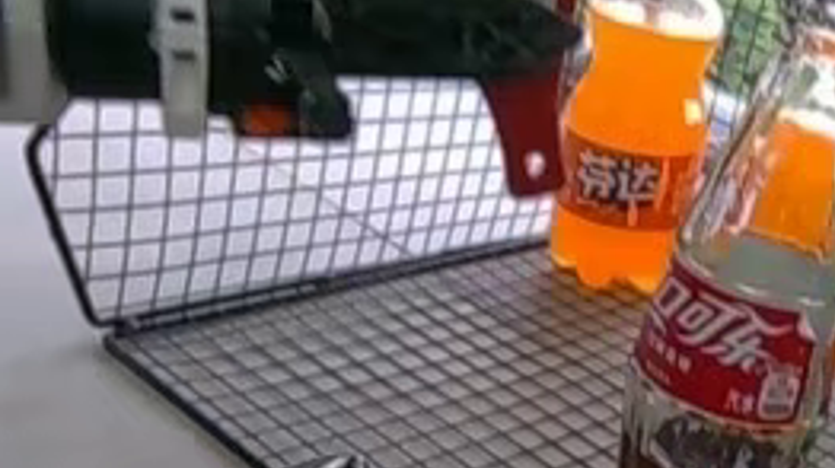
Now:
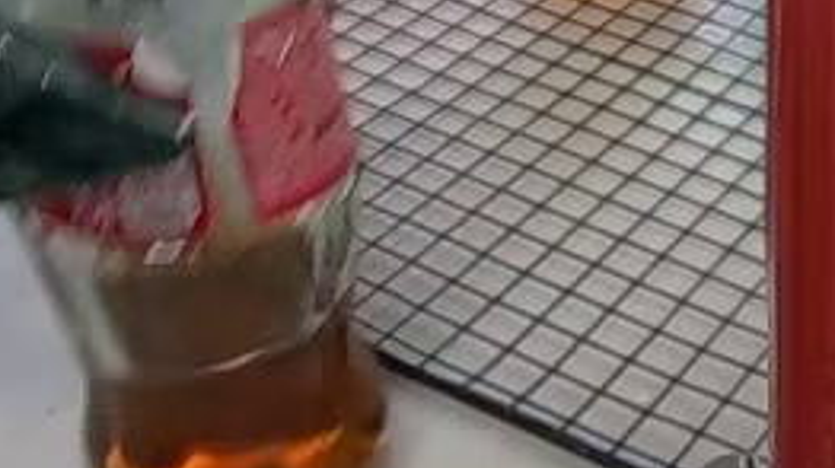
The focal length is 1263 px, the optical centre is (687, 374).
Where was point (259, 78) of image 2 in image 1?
moved
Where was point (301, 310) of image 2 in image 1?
moved
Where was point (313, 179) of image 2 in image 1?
moved
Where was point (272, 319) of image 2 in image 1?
moved
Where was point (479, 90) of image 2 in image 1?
hidden
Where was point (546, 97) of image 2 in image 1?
out of view
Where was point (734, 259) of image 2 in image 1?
out of view
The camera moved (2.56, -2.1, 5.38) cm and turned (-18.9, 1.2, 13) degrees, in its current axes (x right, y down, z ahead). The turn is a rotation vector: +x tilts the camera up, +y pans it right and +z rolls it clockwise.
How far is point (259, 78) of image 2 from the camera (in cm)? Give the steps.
In image 1: it moved, so can't triangulate
Estimated depth ≈ 18.8 cm
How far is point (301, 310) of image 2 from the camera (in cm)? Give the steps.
In image 1: it moved, so can't triangulate
Estimated depth ≈ 21.5 cm
